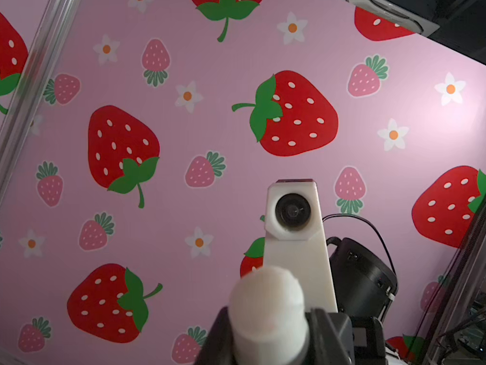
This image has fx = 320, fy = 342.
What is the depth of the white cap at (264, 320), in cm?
6.9
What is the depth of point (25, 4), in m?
0.645
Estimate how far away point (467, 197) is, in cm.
65.1
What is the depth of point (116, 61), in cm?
69.2
